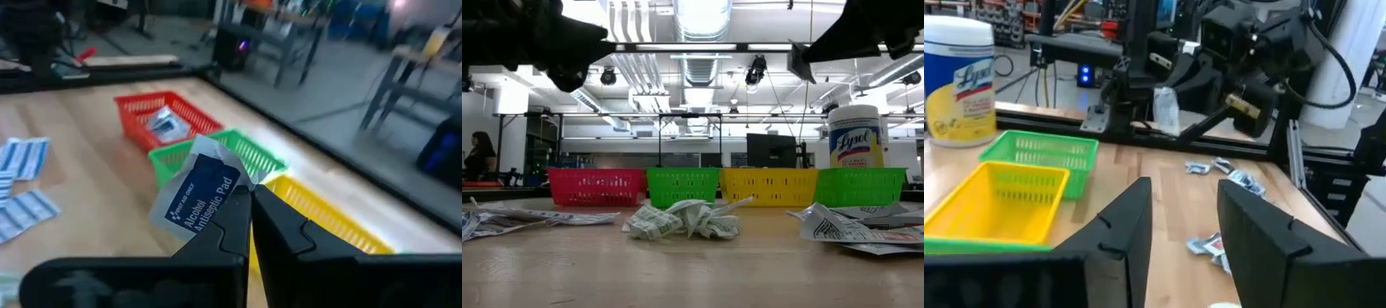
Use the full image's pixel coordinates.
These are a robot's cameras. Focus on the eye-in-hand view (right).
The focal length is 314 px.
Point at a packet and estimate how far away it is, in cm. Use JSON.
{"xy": [1165, 106], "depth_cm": 33.8}
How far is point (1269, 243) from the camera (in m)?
0.067
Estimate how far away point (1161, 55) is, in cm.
42.7
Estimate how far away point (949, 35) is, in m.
0.483
